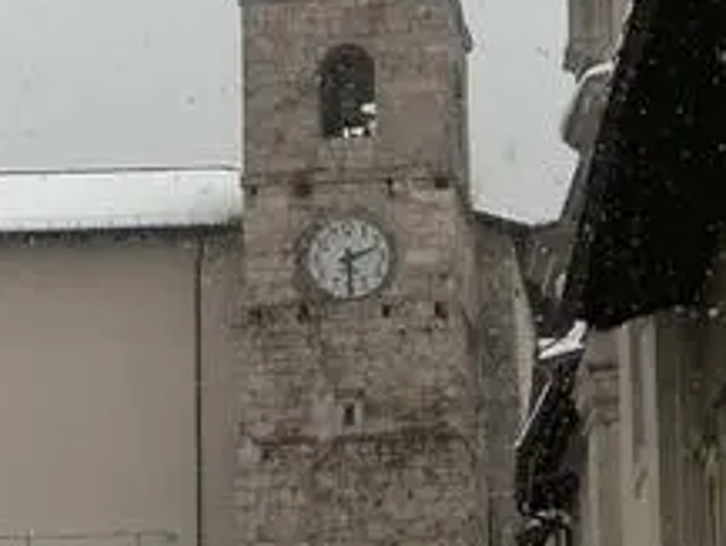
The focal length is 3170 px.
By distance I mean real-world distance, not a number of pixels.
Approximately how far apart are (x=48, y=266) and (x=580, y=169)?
5163 cm

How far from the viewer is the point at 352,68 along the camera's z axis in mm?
64463

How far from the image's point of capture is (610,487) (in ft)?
66.9

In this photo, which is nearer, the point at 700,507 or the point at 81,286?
the point at 700,507

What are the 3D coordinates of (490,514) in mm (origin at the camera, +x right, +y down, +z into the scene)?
(2521, 4795, 63505)

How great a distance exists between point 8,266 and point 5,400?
2.91 meters

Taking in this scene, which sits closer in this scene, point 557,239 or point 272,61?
point 557,239

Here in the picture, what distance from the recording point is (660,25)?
37.3 ft

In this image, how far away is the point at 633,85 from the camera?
39.6ft

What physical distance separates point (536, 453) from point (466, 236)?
39.2m

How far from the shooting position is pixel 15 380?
66.5 metres

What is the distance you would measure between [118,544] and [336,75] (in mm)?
10601

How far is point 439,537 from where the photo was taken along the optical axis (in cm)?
6210

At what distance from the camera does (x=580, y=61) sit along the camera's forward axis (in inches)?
834

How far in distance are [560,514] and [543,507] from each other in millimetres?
720

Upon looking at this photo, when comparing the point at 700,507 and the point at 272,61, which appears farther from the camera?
the point at 272,61

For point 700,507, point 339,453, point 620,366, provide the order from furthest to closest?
point 339,453, point 620,366, point 700,507

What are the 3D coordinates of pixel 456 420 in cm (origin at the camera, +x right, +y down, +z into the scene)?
(184, 290, 6283)

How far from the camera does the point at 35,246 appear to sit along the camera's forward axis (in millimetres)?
67474

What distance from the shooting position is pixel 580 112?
16695 mm

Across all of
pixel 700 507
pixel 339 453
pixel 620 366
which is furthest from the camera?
pixel 339 453

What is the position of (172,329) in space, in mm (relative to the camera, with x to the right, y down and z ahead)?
(-3980, 1189, 66264)

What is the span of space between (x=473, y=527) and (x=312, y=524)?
3.16 metres
